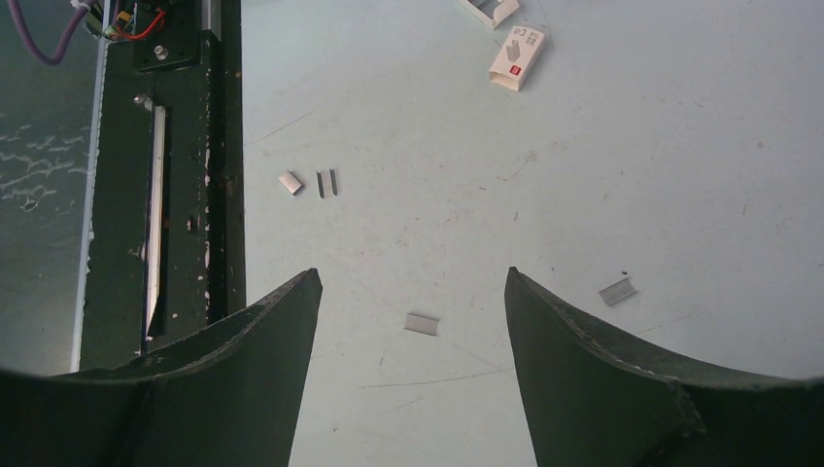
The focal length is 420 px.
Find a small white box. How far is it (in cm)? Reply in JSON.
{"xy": [516, 57], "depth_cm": 37.5}
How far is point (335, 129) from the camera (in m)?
0.399
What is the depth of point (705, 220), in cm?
33.7
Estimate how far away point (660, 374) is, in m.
0.065
